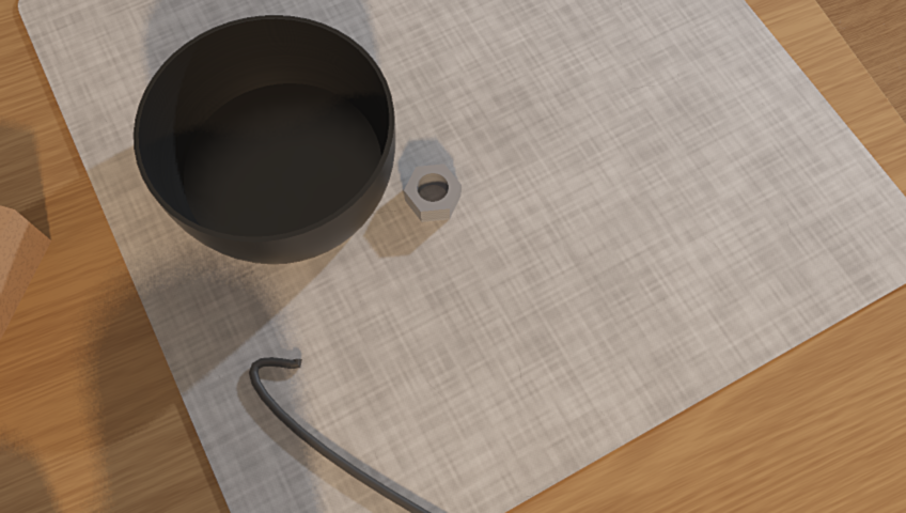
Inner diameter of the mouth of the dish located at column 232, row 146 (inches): 4.7 inches
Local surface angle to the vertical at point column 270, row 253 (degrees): 4 deg
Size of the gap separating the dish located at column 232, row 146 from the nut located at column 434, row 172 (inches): 0.3 inches
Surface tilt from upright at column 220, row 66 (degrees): 8 deg
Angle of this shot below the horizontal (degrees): 69 deg
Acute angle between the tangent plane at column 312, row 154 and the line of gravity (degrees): 90 deg
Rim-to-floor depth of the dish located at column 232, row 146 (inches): 1.8 inches
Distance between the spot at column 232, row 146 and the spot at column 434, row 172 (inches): 4.4 inches
